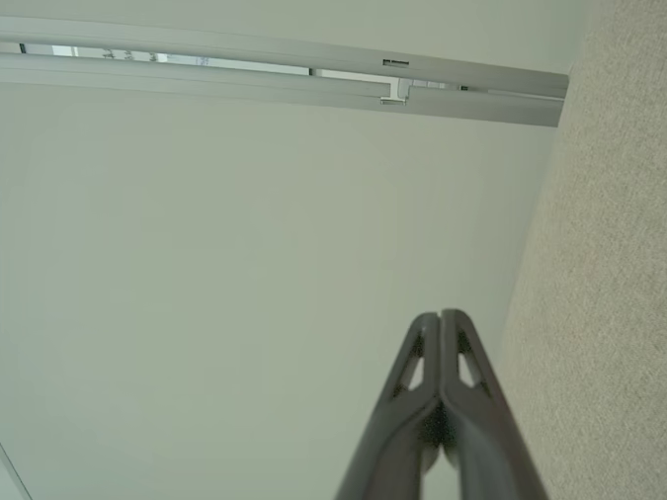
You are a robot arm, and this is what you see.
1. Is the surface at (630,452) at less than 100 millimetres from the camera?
no
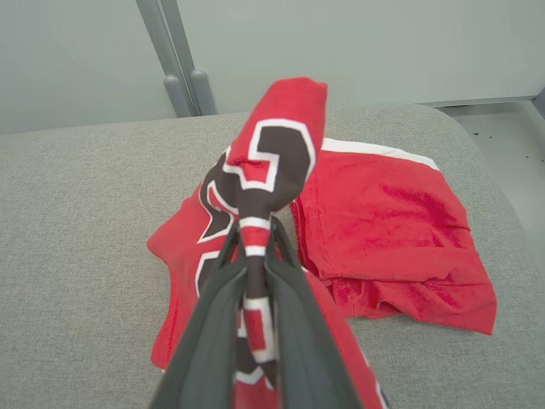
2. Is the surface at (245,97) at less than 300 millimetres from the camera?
no
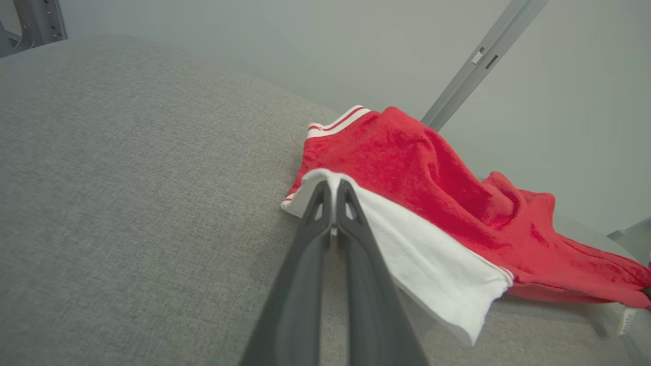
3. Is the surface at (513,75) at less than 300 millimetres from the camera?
no
